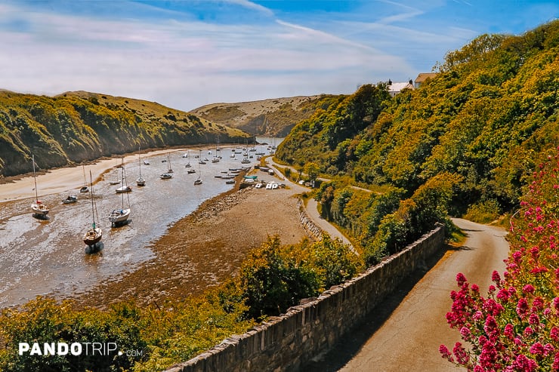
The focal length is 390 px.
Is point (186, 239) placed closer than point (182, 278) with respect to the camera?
No

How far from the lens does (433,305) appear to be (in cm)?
1255

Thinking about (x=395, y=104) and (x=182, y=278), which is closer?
(x=182, y=278)

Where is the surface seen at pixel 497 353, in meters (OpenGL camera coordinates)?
(3.07, -2.36, -5.48)

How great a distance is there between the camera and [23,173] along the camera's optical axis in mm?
72188

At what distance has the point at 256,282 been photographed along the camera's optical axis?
38.7 feet

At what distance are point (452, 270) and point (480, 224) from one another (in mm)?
14906

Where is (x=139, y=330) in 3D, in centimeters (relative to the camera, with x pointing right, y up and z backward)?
(-409, -423, -1134)

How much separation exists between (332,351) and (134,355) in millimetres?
5322

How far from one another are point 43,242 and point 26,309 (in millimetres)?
15313

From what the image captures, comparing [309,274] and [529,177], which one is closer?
[309,274]

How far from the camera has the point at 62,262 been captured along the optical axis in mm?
31500

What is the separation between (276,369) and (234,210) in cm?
4402

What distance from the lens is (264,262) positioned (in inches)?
469

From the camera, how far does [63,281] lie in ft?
90.8

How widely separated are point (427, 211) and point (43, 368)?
17564mm

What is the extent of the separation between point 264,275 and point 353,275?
456cm

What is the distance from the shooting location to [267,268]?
471 inches

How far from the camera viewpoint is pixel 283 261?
40.9ft

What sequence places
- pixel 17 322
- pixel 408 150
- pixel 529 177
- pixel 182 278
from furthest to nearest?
pixel 408 150 → pixel 182 278 → pixel 529 177 → pixel 17 322

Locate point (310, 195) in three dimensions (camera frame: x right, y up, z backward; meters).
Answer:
(4.37, -1.37, -54.19)

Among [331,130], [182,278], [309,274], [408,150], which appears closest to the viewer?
[309,274]

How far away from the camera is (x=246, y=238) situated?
39031 mm
